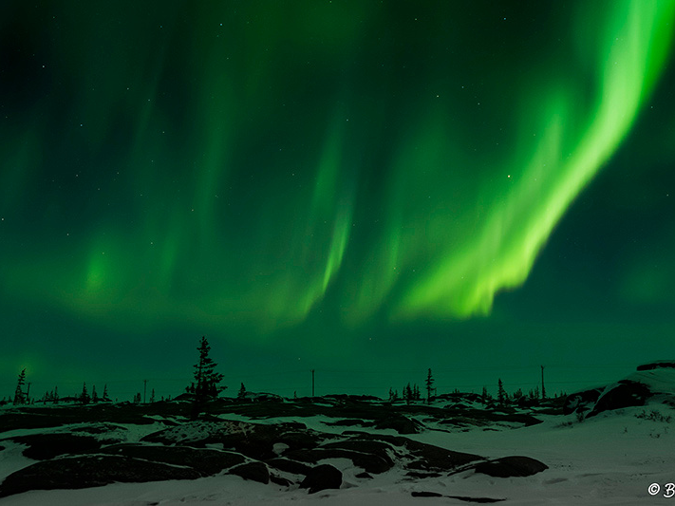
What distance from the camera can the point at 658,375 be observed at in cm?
4230

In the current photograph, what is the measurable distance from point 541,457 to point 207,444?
1626 centimetres

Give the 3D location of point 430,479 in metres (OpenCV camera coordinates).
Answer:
(3.23, 7.88, 18.27)

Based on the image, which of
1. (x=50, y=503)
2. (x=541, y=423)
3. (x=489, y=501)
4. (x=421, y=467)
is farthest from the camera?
(x=541, y=423)

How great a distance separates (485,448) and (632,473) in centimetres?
1548

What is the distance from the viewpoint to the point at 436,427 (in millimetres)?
49117

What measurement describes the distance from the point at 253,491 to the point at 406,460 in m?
8.17

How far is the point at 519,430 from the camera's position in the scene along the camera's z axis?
1606 inches

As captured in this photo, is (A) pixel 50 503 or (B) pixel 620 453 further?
(B) pixel 620 453

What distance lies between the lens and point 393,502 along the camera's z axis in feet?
43.8

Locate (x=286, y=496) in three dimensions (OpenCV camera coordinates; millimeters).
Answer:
(-1595, 7624, 16509)

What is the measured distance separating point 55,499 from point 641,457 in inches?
898

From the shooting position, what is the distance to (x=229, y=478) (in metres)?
19.8

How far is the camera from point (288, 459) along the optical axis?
22.2 metres

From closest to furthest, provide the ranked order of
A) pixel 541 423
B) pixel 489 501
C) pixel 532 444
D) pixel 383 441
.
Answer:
pixel 489 501 → pixel 383 441 → pixel 532 444 → pixel 541 423

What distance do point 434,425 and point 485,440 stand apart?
13575 mm

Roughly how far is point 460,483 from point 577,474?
3892 millimetres

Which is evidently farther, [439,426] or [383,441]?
[439,426]

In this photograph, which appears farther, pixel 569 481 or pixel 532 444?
pixel 532 444

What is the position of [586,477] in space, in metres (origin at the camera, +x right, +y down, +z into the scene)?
(7.48, 6.77, 15.74)

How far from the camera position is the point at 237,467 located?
20861mm

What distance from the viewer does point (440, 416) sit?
205 ft

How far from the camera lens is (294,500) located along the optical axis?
15.4 meters
